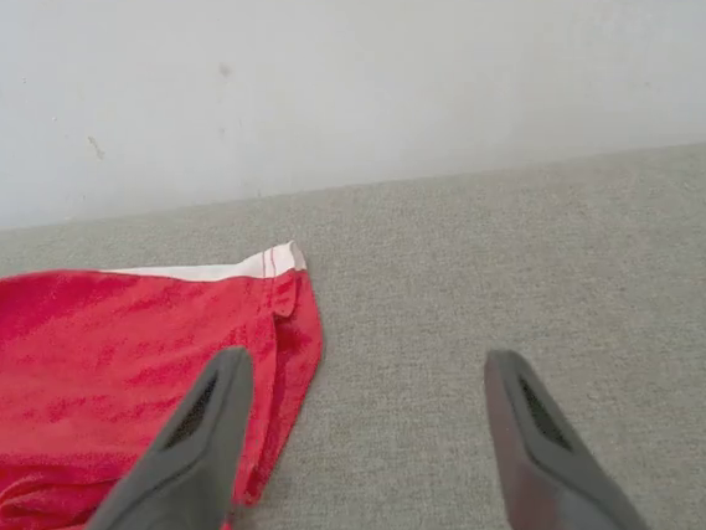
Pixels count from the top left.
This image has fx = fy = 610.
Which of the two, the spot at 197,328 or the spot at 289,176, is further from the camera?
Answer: the spot at 289,176
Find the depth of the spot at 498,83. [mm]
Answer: 471 mm
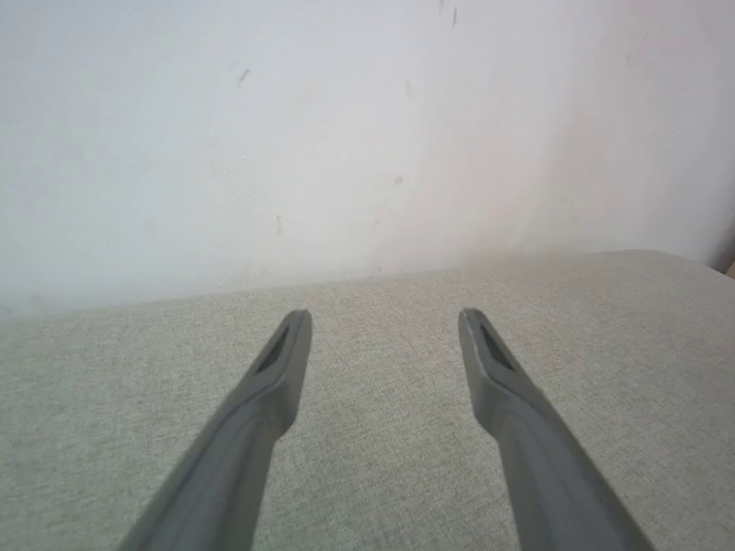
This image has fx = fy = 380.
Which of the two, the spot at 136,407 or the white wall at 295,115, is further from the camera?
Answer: the white wall at 295,115
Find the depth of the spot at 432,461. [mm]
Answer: 163 mm
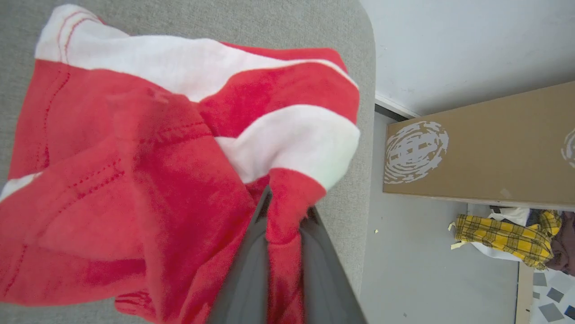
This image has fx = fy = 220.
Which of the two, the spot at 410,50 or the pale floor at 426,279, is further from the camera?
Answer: the pale floor at 426,279
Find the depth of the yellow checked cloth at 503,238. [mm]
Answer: 796 mm
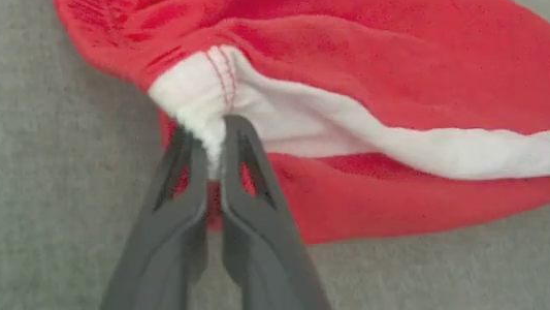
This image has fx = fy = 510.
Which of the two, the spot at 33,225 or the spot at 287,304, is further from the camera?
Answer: the spot at 33,225
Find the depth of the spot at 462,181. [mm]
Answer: 194 mm
